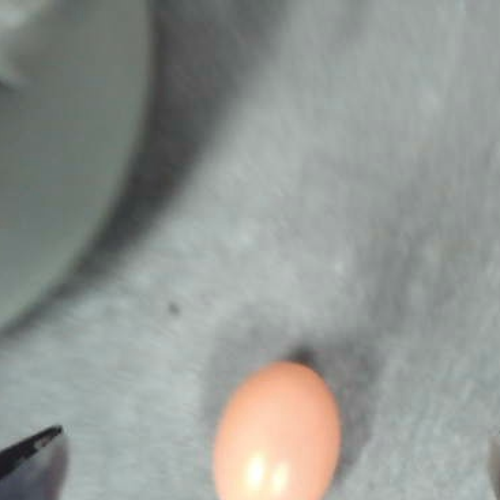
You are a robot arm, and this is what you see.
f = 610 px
Q1. Depth estimate for the egg, please. Round it. Write numbers in words.
A1. twenty centimetres

Q2. gripper axis vs the egg: inside 2 centimetres?
A2. no

